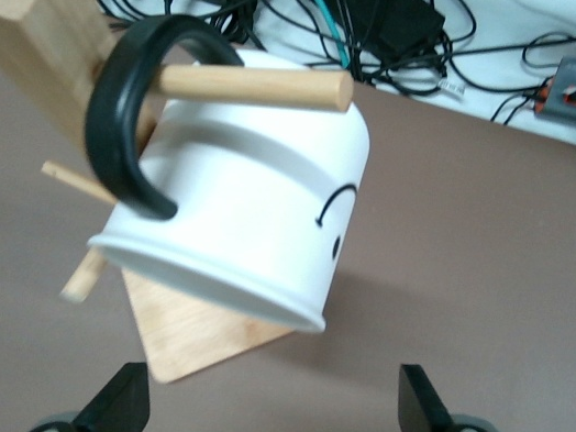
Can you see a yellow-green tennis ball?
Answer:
No.
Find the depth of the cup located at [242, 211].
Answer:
About 136 millimeters.
